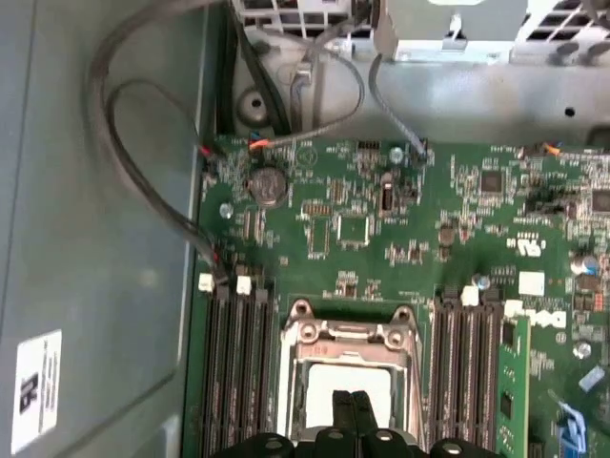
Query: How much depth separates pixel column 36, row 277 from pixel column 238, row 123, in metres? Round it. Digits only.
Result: 0.13
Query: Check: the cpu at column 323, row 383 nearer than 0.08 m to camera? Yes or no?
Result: no
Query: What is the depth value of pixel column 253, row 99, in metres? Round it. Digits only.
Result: 0.23
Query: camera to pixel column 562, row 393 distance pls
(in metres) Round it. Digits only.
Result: 0.19
